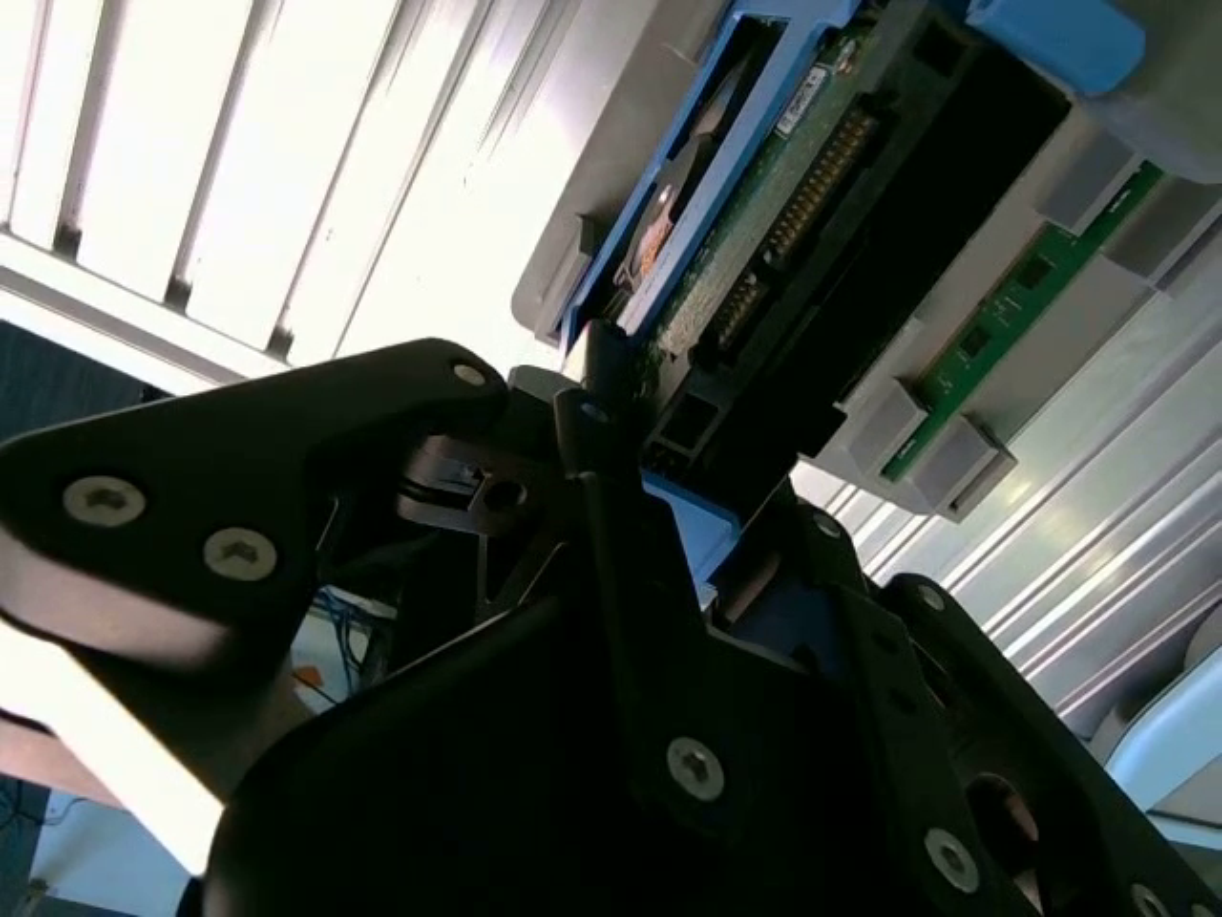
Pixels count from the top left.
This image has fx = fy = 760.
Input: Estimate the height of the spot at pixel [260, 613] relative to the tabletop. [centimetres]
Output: 22.4 centimetres
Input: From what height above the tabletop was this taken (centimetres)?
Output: 27.3 centimetres
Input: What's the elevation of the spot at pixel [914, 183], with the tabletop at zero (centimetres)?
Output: 16.6 centimetres
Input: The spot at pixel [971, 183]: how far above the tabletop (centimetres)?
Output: 16.7 centimetres
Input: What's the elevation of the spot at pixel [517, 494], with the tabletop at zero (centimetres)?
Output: 18.3 centimetres
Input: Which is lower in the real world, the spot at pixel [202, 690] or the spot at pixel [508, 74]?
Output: the spot at pixel [508, 74]
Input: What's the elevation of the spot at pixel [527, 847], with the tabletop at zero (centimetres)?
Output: 23.8 centimetres
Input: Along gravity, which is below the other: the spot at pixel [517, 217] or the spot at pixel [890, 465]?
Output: the spot at pixel [517, 217]
